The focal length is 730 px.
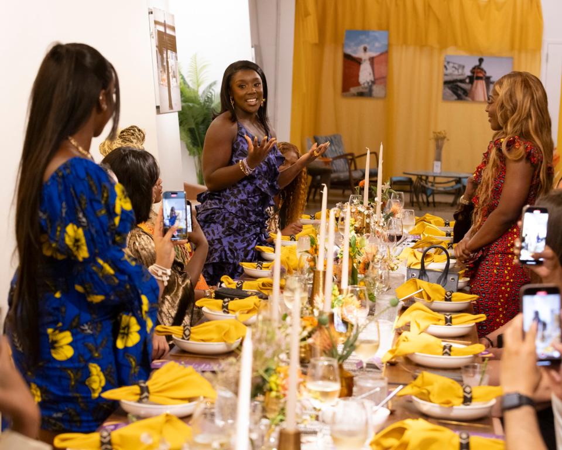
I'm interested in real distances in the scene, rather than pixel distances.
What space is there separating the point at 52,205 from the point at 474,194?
2.82 m

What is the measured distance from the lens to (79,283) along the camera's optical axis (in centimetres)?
183

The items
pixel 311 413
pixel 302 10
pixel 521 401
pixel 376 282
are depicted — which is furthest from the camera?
pixel 302 10

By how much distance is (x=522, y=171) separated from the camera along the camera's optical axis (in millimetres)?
3275

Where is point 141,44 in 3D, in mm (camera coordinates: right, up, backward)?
(-976, 1258, -5133)

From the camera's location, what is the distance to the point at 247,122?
165 inches

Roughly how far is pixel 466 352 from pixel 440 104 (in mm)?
11725

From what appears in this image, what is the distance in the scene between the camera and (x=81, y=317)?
187cm

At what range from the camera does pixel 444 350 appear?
6.97 ft

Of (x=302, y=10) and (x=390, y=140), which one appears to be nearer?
(x=302, y=10)

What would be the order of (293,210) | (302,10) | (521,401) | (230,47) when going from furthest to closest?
(302,10) → (230,47) → (293,210) → (521,401)

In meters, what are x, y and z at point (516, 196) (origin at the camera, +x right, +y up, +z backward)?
(1.05, 0.13, -3.27)

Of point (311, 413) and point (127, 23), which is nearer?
point (311, 413)

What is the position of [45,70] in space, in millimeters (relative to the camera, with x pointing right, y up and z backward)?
(-597, 391, -1861)

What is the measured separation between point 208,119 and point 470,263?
5.31 metres

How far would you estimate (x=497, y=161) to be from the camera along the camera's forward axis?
11.0 feet

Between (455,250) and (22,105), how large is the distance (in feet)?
7.07

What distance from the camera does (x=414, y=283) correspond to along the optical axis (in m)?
2.88

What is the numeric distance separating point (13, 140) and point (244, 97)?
131 centimetres

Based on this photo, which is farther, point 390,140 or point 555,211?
point 390,140

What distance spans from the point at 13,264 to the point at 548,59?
1056cm

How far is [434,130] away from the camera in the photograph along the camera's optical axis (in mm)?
13312

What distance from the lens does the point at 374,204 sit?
14.1ft
